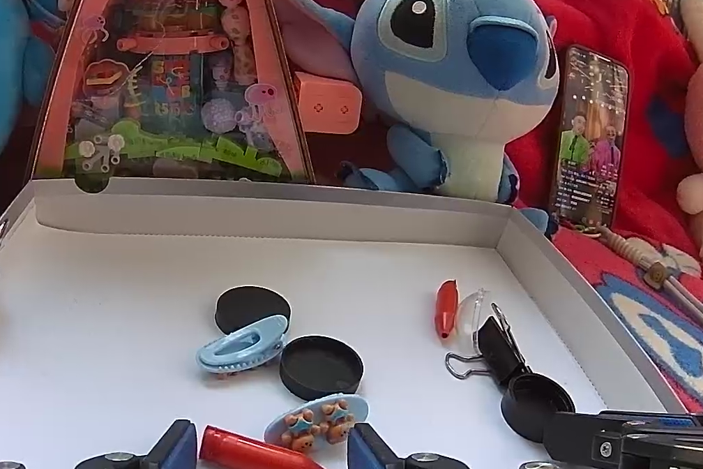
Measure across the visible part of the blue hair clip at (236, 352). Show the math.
True size ≈ 3.6 cm
Endpoints: (202, 368), (286, 331)
Size in the image = √((286 - 202)² + (368 - 331)²) = 92 px
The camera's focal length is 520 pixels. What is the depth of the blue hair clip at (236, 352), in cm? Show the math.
Depth = focal length · true size / size in the image = 520 · 3.6 / 92 = 20.3 cm
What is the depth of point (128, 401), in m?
0.185
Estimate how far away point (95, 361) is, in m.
0.198
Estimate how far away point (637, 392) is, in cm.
19.3
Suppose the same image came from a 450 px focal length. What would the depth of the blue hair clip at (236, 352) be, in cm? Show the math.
Depth = focal length · true size / size in the image = 450 · 3.6 / 92 = 17.6 cm
